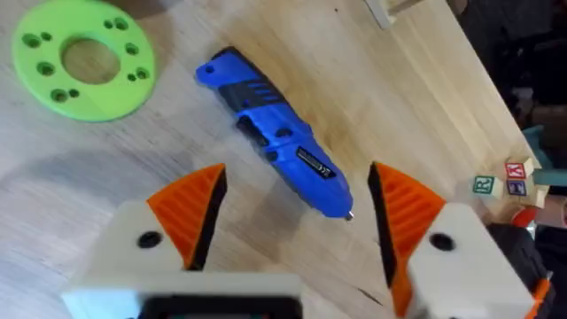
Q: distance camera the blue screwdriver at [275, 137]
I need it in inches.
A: 11.3in
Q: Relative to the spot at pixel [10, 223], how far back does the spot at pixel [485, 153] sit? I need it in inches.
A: 13.0in
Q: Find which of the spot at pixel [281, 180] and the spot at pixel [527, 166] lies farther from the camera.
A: the spot at pixel [527, 166]
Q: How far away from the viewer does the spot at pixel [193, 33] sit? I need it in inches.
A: 11.5in
